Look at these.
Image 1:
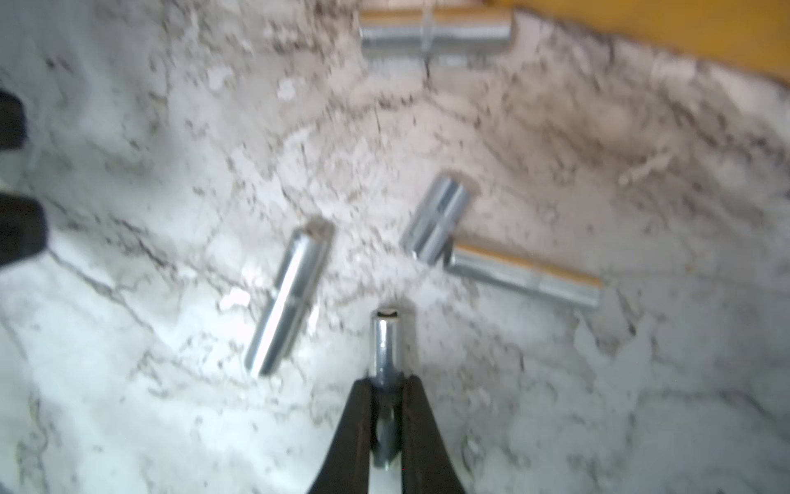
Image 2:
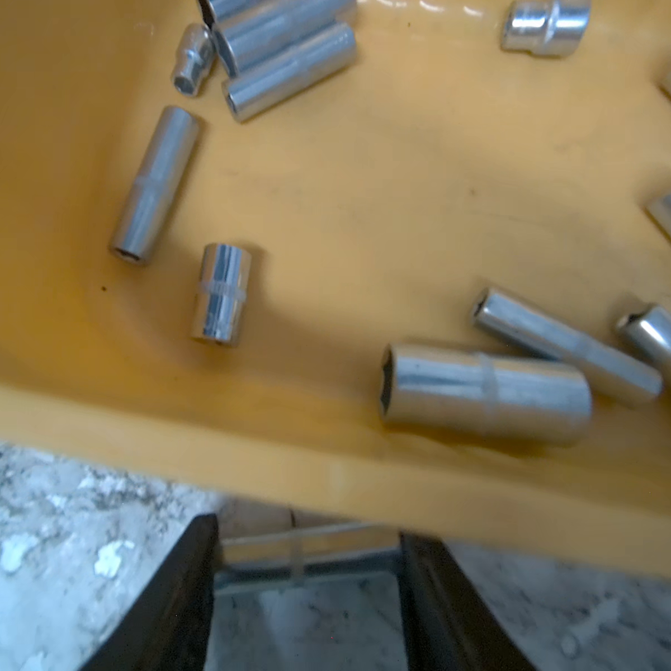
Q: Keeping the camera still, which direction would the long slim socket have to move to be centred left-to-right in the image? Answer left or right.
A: right
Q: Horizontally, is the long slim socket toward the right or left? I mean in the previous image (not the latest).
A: right
